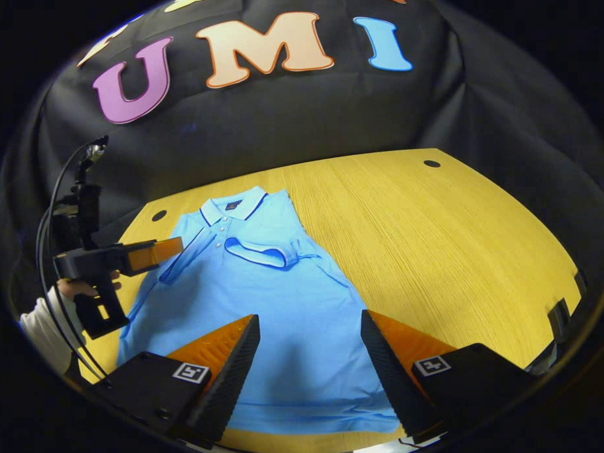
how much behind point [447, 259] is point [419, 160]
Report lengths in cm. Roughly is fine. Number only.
29
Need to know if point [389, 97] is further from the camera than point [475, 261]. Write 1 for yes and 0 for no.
1
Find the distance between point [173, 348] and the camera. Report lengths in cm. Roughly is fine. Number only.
21
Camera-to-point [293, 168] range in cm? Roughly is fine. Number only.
60
